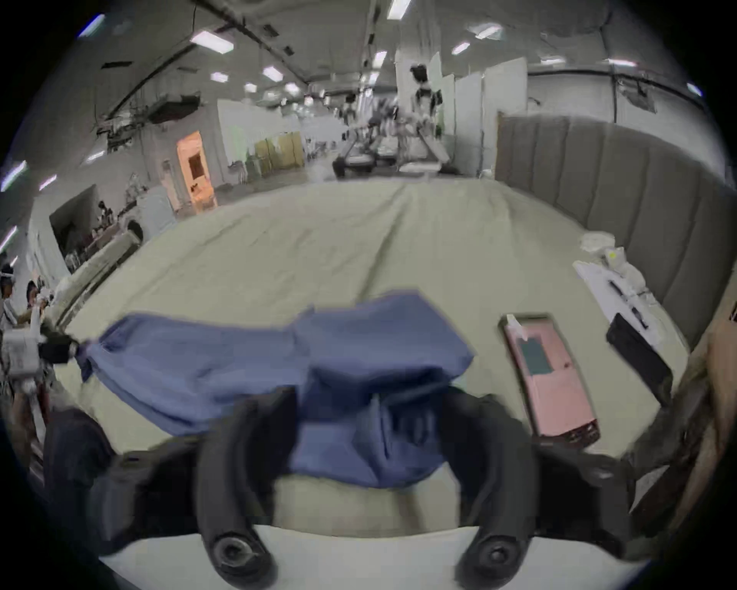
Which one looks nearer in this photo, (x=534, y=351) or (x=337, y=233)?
(x=534, y=351)

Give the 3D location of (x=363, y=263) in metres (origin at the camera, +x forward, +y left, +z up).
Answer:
(0.341, 0.008, 0.050)

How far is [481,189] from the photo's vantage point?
2.321ft

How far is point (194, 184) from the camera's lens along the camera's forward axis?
526.8 centimetres

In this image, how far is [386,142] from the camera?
4.11 m

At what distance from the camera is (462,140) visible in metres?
2.86

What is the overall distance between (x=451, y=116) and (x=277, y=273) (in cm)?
446.2

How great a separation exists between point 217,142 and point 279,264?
7.62m

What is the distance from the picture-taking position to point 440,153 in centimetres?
205.5

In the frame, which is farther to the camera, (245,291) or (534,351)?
(245,291)

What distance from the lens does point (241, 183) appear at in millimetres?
5625

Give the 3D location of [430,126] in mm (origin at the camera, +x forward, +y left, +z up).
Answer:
(1870, -688, 1859)

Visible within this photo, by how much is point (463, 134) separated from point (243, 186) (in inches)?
230.49

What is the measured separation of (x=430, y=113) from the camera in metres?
1.69

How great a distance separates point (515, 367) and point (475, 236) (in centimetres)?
29.3

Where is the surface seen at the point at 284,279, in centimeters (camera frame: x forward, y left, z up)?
(32.6, 13.3, 2.5)

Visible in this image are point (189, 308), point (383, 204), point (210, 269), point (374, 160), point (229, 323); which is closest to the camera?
point (229, 323)

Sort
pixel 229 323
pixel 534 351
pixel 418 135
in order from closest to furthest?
pixel 534 351 → pixel 229 323 → pixel 418 135

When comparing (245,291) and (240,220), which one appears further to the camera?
(240,220)

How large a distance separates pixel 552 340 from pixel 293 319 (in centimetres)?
30.9

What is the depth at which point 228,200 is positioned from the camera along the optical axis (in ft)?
13.71

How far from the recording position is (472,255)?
1.120 feet

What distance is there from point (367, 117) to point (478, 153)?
1907 millimetres
